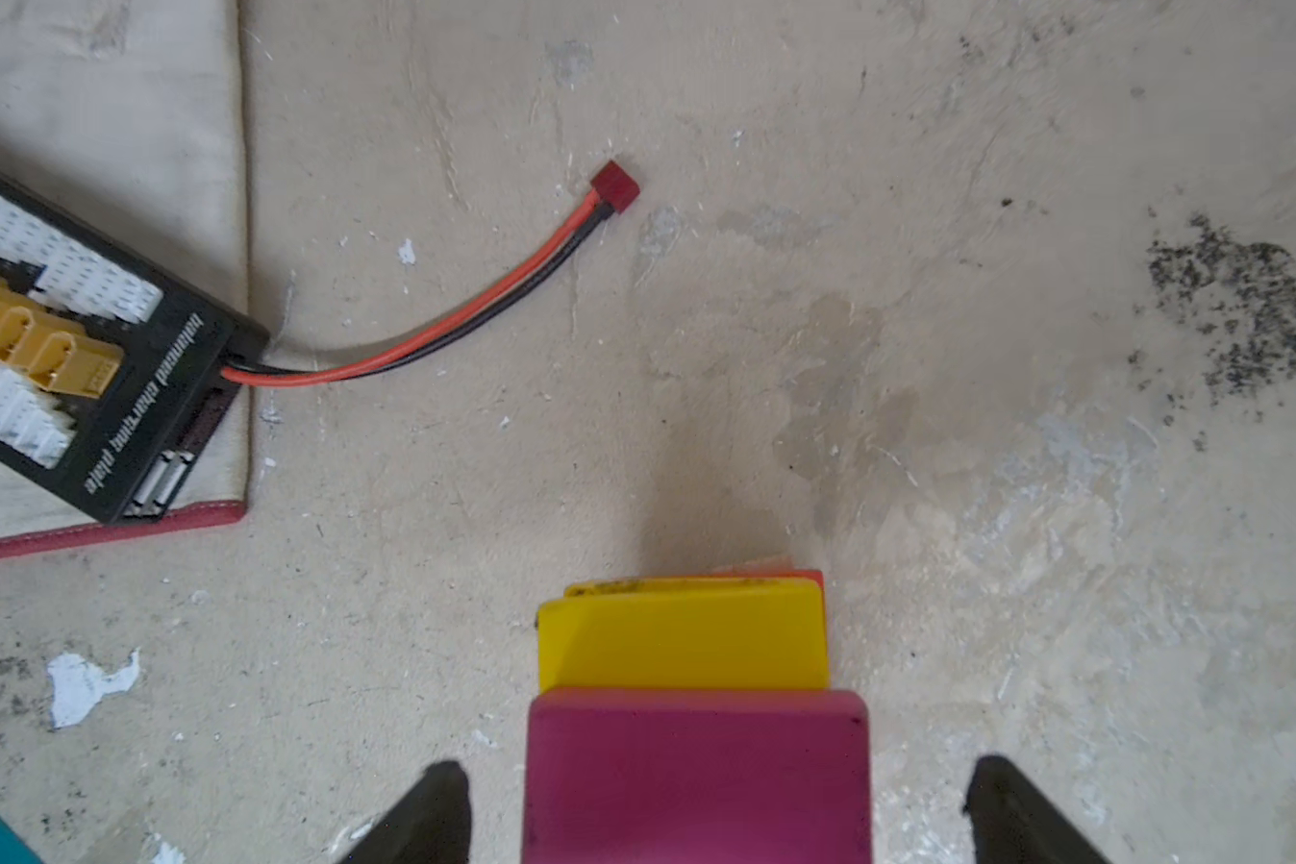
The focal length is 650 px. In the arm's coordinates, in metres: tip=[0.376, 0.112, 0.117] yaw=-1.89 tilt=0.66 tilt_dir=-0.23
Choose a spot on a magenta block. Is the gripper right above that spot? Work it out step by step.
Magenta block: at (699, 795)
Where the gripper would land: (714, 764)
Error right in the picture ≈ -0.003 m
Error up in the picture ≈ -0.004 m
Picture right, in the arm's axes = (cos(yaw), sin(yaw)) = (cos(-1.89), sin(-1.89)) = (-0.314, -0.949)
Picture up, in the arm's axes = (-sin(yaw), cos(yaw)) = (0.949, -0.314)
Move = error right × picture right + error up × picture up = -0.003 × (-0.314, -0.949) + (-0.004) × (0.949, -0.314) = (-0.003, 0.004) m
New position = tip + move = (0.376, 0.112) + (-0.003, 0.004) = (0.373, 0.116) m
Distance to move = √((-0.003)² + 0.004²) = 0.005 m
Lined up (within 0.02 m)? 0.005 < 0.02, so yes
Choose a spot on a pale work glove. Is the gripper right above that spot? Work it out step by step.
Pale work glove: at (45, 7)
Where the gripper would land: (714, 764)
Error right in the picture ≈ -0.233 m
Error up in the picture ≈ 0.207 m
Picture right, in the arm's axes = (cos(yaw), sin(yaw)) = (cos(-1.89), sin(-1.89)) = (-0.314, -0.949)
Picture up, in the arm's axes = (-sin(yaw), cos(yaw)) = (0.949, -0.314)
Move = error right × picture right + error up × picture up = -0.233 × (-0.314, -0.949) + 0.207 × (0.949, -0.314) = (0.270, 0.156) m
New position = tip + move = (0.376, 0.112) + (0.270, 0.156) = (0.646, 0.268) m
Distance to move = √(0.270² + 0.156²) = 0.312 m
Lined up (within 0.02 m)? 0.312 ≥ 0.02, so no
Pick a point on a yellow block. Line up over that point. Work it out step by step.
Yellow block: at (685, 646)
Where the gripper would land: (714, 764)
Error right in the picture ≈ -0.007 m
Error up in the picture ≈ 0.017 m
Picture right, in the arm's axes = (cos(yaw), sin(yaw)) = (cos(-1.89), sin(-1.89)) = (-0.314, -0.949)
Picture up, in the arm's axes = (-sin(yaw), cos(yaw)) = (0.949, -0.314)
Move = error right × picture right + error up × picture up = -0.007 × (-0.314, -0.949) + 0.017 × (0.949, -0.314) = (0.018, 0.001) m
New position = tip + move = (0.376, 0.112) + (0.018, 0.001) = (0.394, 0.113) m
Distance to move = √(0.018² + 0.001²) = 0.018 m
Lined up to begin with (within 0.02 m)? 0.018 < 0.02, so yes
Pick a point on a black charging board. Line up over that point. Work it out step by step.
Black charging board: at (13, 316)
Where the gripper would land: (714, 764)
Error right in the picture ≈ -0.204 m
Error up in the picture ≈ 0.097 m
Picture right, in the arm's axes = (cos(yaw), sin(yaw)) = (cos(-1.89), sin(-1.89)) = (-0.314, -0.949)
Picture up, in the arm's axes = (-sin(yaw), cos(yaw)) = (0.949, -0.314)
Move = error right × picture right + error up × picture up = -0.204 × (-0.314, -0.949) + 0.097 × (0.949, -0.314) = (0.156, 0.163) m
New position = tip + move = (0.376, 0.112) + (0.156, 0.163) = (0.532, 0.275) m
Distance to move = √(0.156² + 0.163²) = 0.226 m
Lined up to begin with (within 0.02 m)? 0.226 ≥ 0.02, so no
